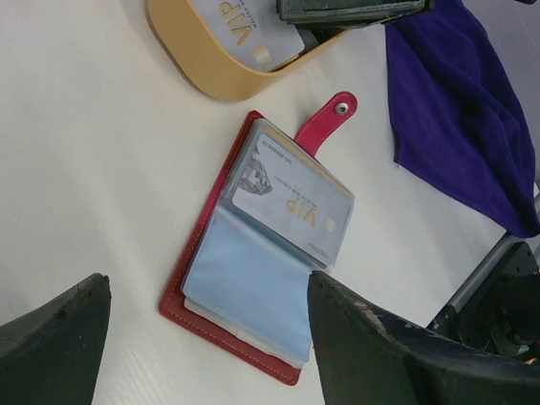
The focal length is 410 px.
How much space is there between your fingertips and the silver VIP card @ [283, 190]? Answer: About 13.5 centimetres straight-line.
Can you see if the pale credit card @ [261, 40] is left of the fingertips? Answer: Nope.
What's the forward offset of the pale credit card @ [261, 40] from the fingertips along the tool axis? Answer: Still 17.8 centimetres.
